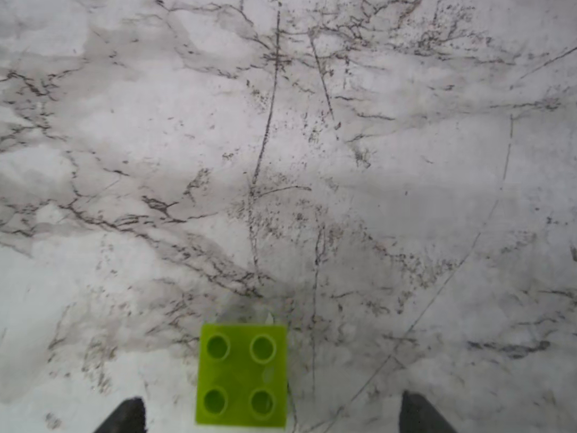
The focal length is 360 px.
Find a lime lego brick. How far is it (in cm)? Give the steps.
Location: (241, 363)
Edge pixels: (198, 373), (286, 376)
Size in pixels = √((286 − 198)² + (376 − 373)²) = 88 px
Real size ≈ 3.0 cm
Depth = focal length × real size ÷ size in pixels = 360 × 3.0 ÷ 88 = 12.3 cm
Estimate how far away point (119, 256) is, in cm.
16.1
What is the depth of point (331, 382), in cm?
13.9
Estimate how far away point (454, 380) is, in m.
0.136
